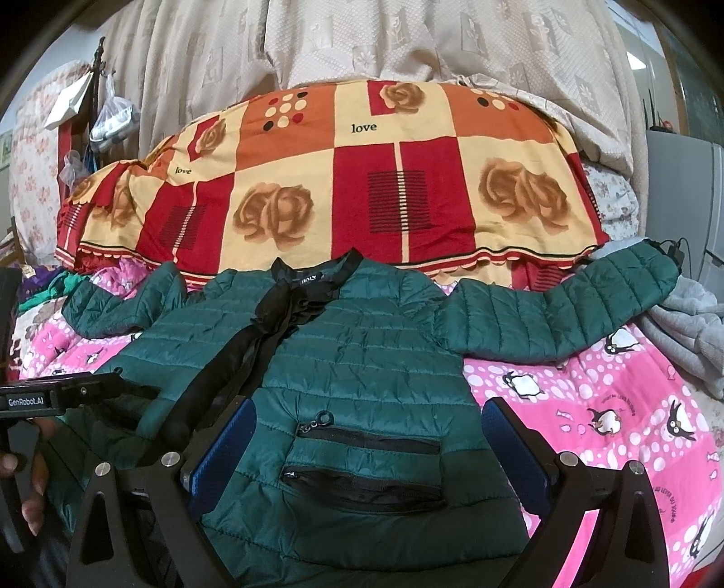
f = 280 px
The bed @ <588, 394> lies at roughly 258 mm from the camera.
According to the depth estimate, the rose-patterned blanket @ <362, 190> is 519 mm from the camera.
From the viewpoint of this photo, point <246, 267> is 561 mm away.
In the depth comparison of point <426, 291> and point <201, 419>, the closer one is point <201, 419>.
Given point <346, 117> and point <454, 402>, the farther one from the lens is point <346, 117>.
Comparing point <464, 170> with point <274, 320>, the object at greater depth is point <464, 170>.
